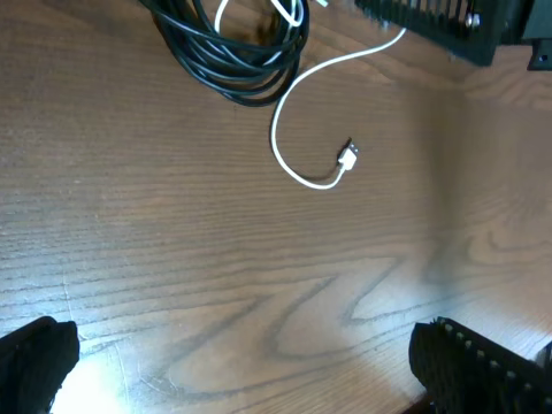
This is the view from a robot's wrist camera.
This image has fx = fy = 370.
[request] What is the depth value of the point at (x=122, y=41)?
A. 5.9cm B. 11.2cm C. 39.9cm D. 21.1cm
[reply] D
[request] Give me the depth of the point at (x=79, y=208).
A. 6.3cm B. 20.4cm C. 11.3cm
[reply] B
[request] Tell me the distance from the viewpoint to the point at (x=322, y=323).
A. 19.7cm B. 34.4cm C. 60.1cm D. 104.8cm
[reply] B
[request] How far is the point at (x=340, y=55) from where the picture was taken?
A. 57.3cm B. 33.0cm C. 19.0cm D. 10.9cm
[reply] B
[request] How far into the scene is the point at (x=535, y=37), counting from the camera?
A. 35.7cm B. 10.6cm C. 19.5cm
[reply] C
